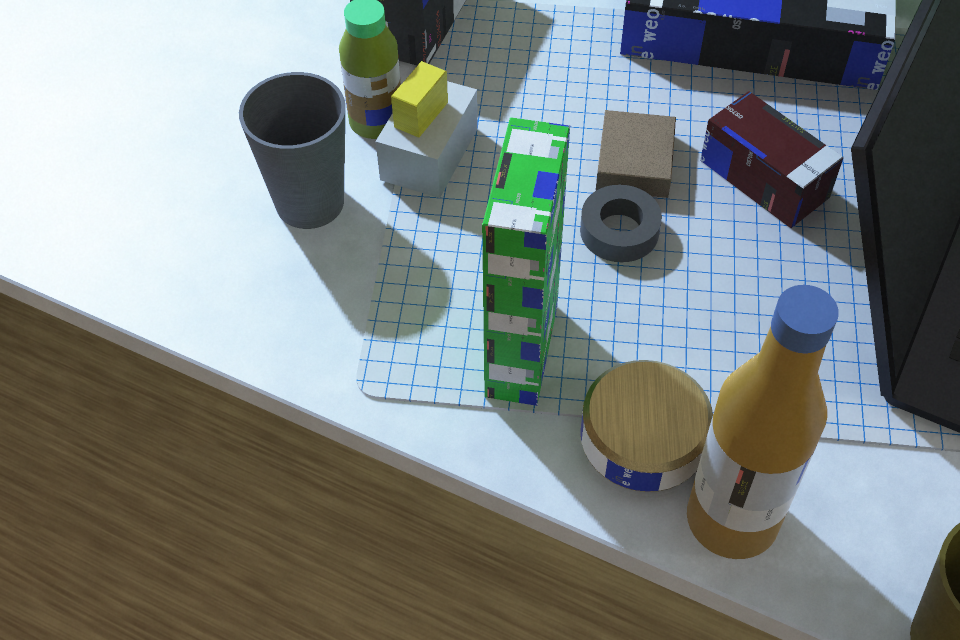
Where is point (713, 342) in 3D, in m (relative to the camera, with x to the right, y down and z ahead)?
(0.166, 0.016, 0.867)

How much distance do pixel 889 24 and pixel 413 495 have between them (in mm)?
785

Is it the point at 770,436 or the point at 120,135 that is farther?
the point at 120,135

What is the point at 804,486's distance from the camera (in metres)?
0.804

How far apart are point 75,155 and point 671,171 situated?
18.63 inches

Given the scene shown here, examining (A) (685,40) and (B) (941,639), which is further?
(A) (685,40)

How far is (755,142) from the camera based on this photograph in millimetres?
913

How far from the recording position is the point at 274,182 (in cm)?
88.8

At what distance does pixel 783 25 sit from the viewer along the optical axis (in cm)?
97.5

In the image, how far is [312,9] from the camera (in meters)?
1.077

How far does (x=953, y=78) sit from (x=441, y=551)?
2.739 ft

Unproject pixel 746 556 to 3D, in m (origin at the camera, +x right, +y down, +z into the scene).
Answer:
(0.168, 0.149, 0.772)

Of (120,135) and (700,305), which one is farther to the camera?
(120,135)

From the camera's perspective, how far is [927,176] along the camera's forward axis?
802 millimetres

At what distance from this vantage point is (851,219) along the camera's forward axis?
930 mm

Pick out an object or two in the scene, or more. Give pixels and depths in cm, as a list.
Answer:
- bottle (764,431): 65.5 cm

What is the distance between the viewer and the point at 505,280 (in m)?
0.728

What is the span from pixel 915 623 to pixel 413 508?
31.93 inches
